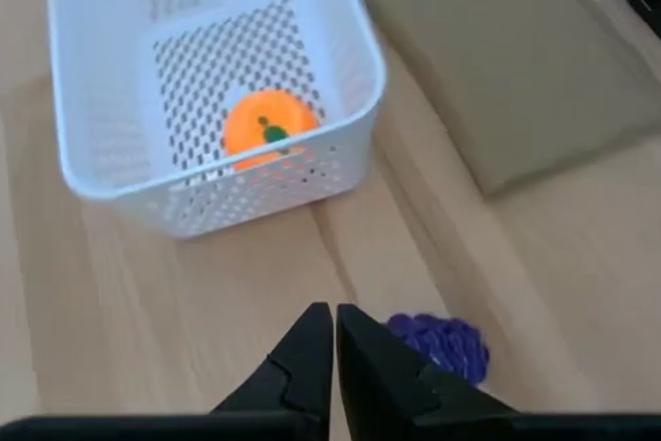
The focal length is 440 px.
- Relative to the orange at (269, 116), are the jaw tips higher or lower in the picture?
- Lower.
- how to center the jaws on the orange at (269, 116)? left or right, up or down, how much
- Left 2.4 cm, up 4.2 cm.
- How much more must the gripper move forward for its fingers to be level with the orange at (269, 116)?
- Approx. 14.2 cm.
